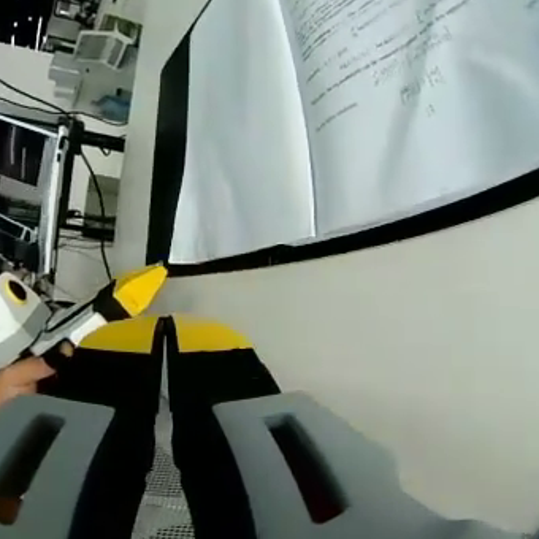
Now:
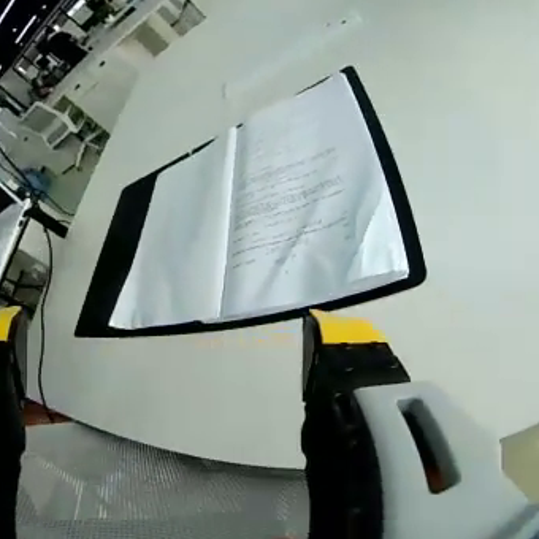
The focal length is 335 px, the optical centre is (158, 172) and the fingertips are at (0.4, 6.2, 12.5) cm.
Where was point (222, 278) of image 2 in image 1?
[306, 154]
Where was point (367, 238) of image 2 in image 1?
out of view
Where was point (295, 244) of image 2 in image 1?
[428, 48]
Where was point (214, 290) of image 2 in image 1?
[297, 182]
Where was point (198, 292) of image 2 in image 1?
[271, 189]
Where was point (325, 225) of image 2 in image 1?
out of view
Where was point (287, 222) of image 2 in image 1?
[393, 11]
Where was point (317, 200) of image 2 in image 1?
out of view
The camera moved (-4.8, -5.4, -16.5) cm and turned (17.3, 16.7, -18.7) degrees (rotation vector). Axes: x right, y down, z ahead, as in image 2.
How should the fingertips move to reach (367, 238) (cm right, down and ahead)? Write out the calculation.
Match in image 1: out of view, so can't triangulate
Estimated depth ≈ 23.8 cm
Right of the camera ≈ 17.6 cm
Down from the camera ≈ 5.5 cm
Offset = (right, down, depth) − fingertips = (17.6, 5.5, 23.8) − (0.4, 6.2, 12.5) = (17.2, -0.7, 11.3) cm
Between the fingers? no
